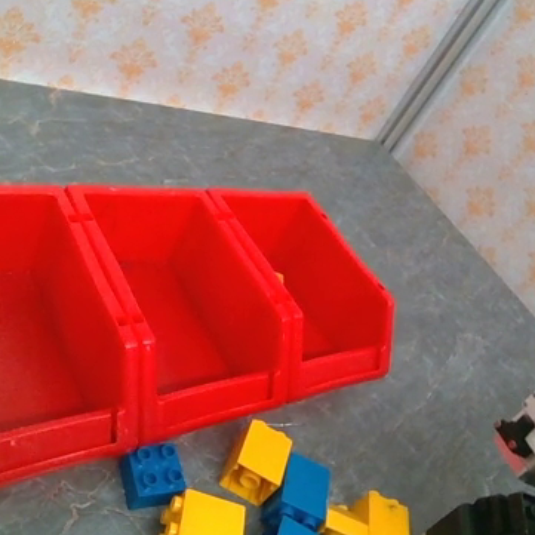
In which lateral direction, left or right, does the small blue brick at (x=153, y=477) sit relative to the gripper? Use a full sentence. In this image, the small blue brick at (x=153, y=477) sits on the gripper's left.
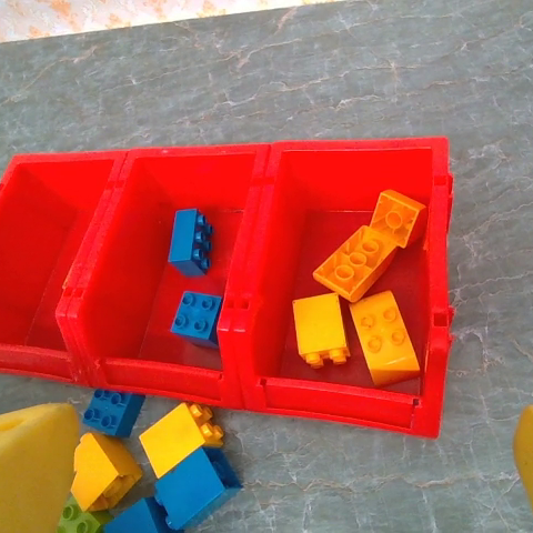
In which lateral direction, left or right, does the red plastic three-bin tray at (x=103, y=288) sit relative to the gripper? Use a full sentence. In this image, the red plastic three-bin tray at (x=103, y=288) sits on the gripper's left.
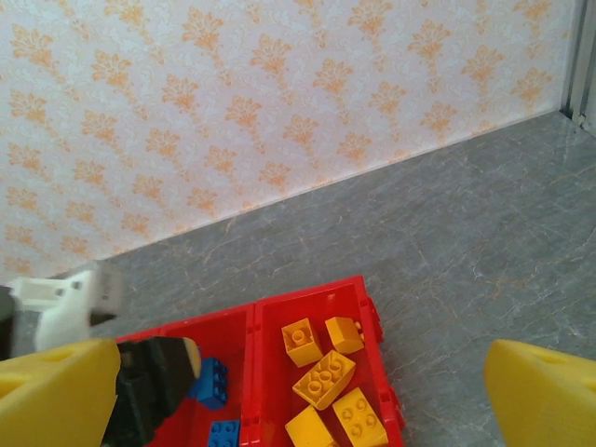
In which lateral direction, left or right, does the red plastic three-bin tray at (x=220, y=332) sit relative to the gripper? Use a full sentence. In this image, the red plastic three-bin tray at (x=220, y=332) sits on the gripper's left.
